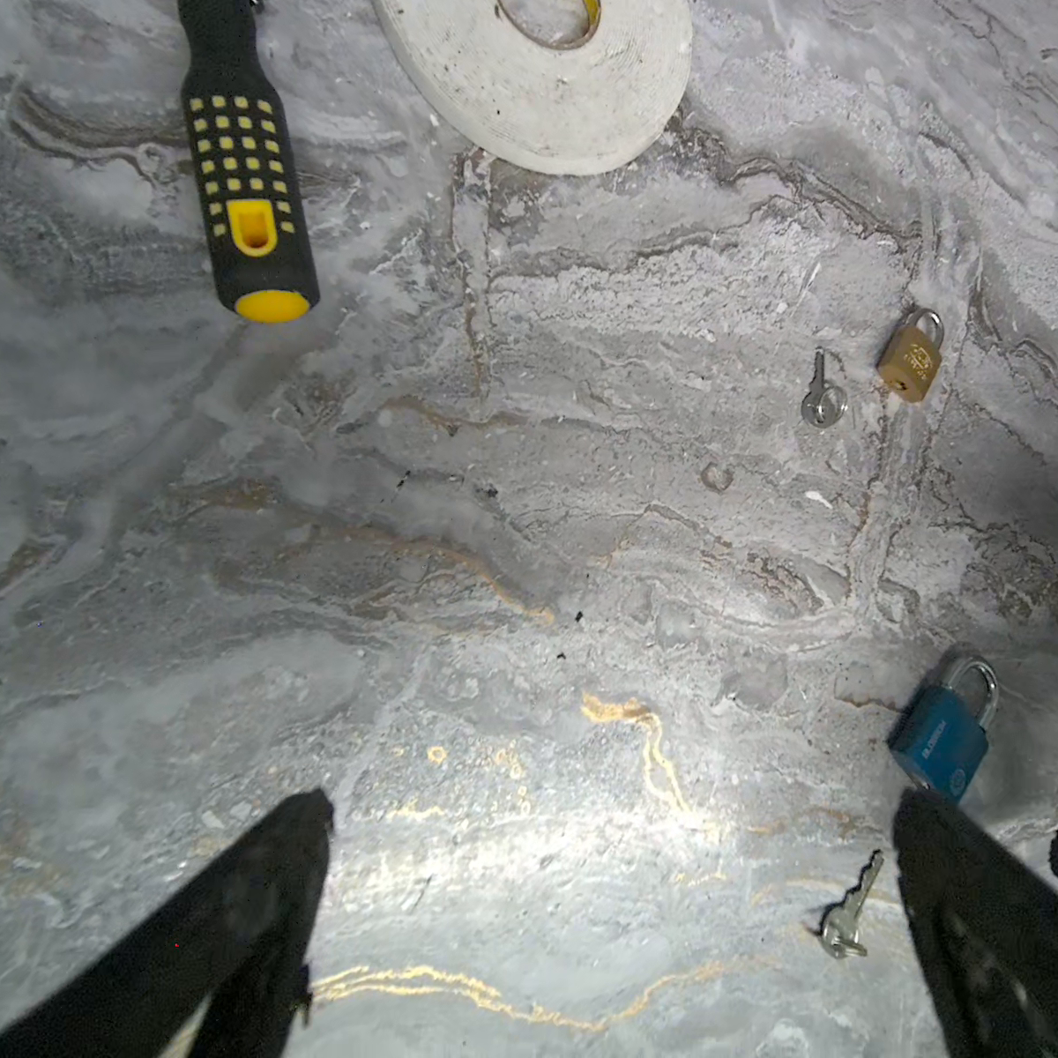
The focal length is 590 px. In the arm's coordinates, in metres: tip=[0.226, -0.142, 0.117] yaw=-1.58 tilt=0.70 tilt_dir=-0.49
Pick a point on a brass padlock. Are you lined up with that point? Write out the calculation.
Brass padlock: pixel (913, 353)
Spot straight below the gripper: (489, 709)
Gap right in the image ≈ 0.184 m
Gap up in the image ≈ 0.133 m
Image right, in the arm's axes = (cos(yaw), sin(yaw)) = (cos(-1.58), sin(-1.58)) = (-0.009, -1.000)
Image up, in the arm's axes = (-sin(yaw), cos(yaw)) = (1.000, -0.009)
Move = gap right * image right + gap up * image up = 0.184 * (-0.009, -1.000) + 0.133 * (1.000, -0.009) = (0.131, -0.185) m
New position = tip + move = (0.226, -0.142) + (0.131, -0.185) = (0.357, -0.327) m
Length of the move = sqrt(0.131^2 + (-0.185)^2) = 0.227 m
Lined up (within 0.02 m)? 0.227 >= 0.02, so no
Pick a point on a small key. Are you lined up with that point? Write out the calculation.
Small key: pixel (823, 393)
Spot straight below the gripper: (489, 709)
Gap right in the image ≈ 0.139 m
Gap up in the image ≈ 0.113 m
Image right, in the arm's axes = (cos(yaw), sin(yaw)) = (cos(-1.58), sin(-1.58)) = (-0.009, -1.000)
Image up, in the arm's axes = (-sin(yaw), cos(yaw)) = (1.000, -0.009)
Move = gap right * image right + gap up * image up = 0.139 * (-0.009, -1.000) + 0.113 * (1.000, -0.009) = (0.112, -0.140) m
New position = tip + move = (0.226, -0.142) + (0.112, -0.140) = (0.338, -0.282) m
Length of the move = sqrt(0.112^2 + (-0.140)^2) = 0.179 m
Lined up (within 0.02 m)? 0.179 >= 0.02, so no
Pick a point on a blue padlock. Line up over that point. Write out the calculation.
Blue padlock: pixel (942, 728)
Spot straight below the gripper: (489, 709)
Gap right in the image ≈ 0.188 m
Gap up in the image ≈ -0.020 m
Image right, in the arm's axes = (cos(yaw), sin(yaw)) = (cos(-1.58), sin(-1.58)) = (-0.009, -1.000)
Image up, in the arm's axes = (-sin(yaw), cos(yaw)) = (1.000, -0.009)
Move = gap right * image right + gap up * image up = 0.188 * (-0.009, -1.000) + (-0.020) * (1.000, -0.009) = (-0.022, -0.188) m
New position = tip + move = (0.226, -0.142) + (-0.022, -0.188) = (0.204, -0.330) m
Length of the move = sqrt((-0.022)^2 + (-0.188)^2) = 0.189 m
Lined up before the move (within 0.02 m)? 0.189 >= 0.02, so no
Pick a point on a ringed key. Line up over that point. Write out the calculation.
Ringed key: pixel (847, 911)
Spot straight below the gripper: (489, 709)
Gap right in the image ≈ 0.148 m
Gap up in the image ≈ -0.087 m
Image right, in the arm's axes = (cos(yaw), sin(yaw)) = (cos(-1.58), sin(-1.58)) = (-0.009, -1.000)
Image up, in the arm's axes = (-sin(yaw), cos(yaw)) = (1.000, -0.009)
Move = gap right * image right + gap up * image up = 0.148 * (-0.009, -1.000) + (-0.087) * (1.000, -0.009) = (-0.088, -0.147) m
New position = tip + move = (0.226, -0.142) + (-0.088, -0.147) = (0.138, -0.289) m
Length of the move = sqrt((-0.088)^2 + (-0.147)^2) = 0.171 m
Lined up before the move (within 0.02 m)? 0.171 >= 0.02, so no
